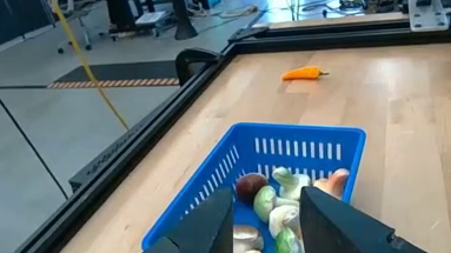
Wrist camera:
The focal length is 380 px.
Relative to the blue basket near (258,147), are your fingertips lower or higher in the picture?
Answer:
lower
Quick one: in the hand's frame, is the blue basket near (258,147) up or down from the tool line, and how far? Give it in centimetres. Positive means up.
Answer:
-6.2
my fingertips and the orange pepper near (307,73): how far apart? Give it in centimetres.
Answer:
44.2
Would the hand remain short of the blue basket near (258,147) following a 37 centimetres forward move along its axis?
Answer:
no
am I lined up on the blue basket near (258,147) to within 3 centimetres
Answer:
no
